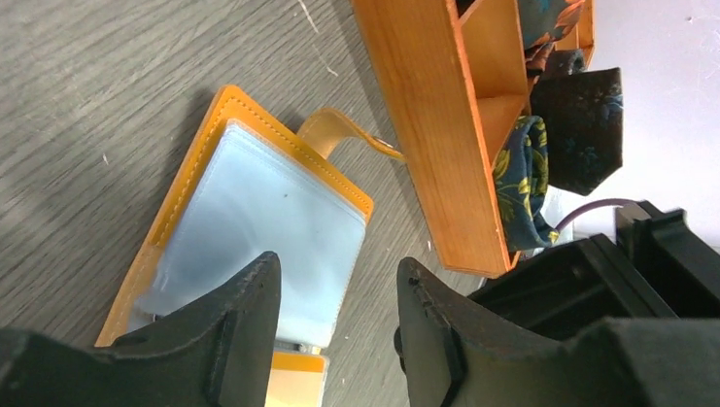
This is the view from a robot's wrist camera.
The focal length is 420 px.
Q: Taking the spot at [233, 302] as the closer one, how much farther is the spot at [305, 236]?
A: 76mm
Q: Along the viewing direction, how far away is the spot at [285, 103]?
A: 173mm
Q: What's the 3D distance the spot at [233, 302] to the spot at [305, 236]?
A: 76mm
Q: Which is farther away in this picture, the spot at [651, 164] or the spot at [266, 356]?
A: the spot at [651, 164]
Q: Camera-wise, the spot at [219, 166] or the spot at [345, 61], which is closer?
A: the spot at [219, 166]
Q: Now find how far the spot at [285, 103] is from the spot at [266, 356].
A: 101mm
